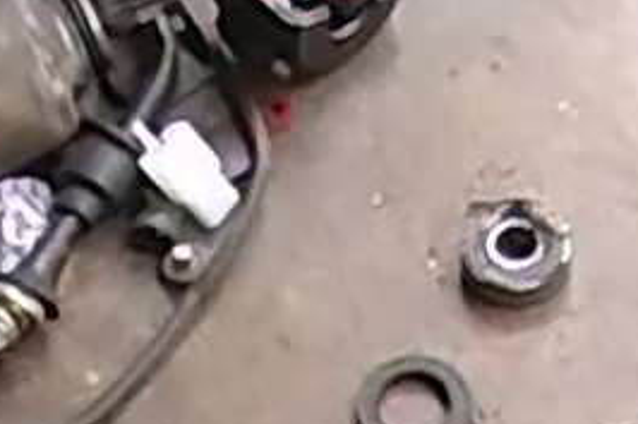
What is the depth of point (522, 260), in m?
0.471
